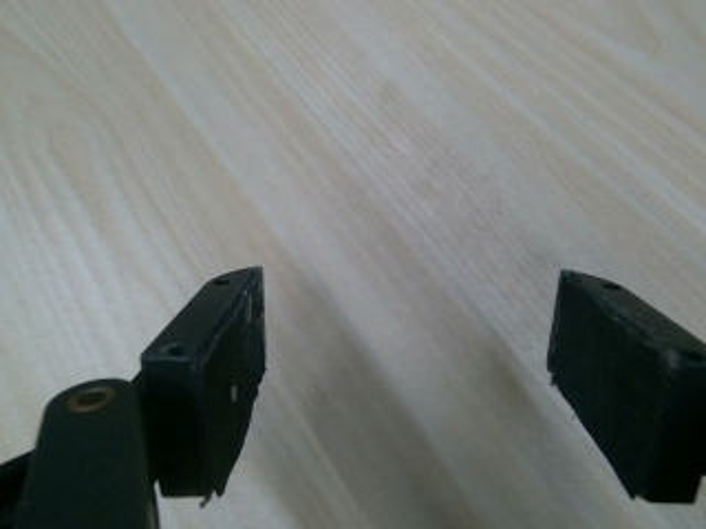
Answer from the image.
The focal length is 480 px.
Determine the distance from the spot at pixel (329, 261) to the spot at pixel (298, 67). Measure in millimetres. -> 67 mm
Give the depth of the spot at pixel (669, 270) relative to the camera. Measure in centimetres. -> 12.7 cm
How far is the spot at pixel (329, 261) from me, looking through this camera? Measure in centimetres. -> 13.3 cm
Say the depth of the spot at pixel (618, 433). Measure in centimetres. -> 7.2 cm
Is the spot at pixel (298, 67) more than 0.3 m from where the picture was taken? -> No
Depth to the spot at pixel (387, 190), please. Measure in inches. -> 5.5 in
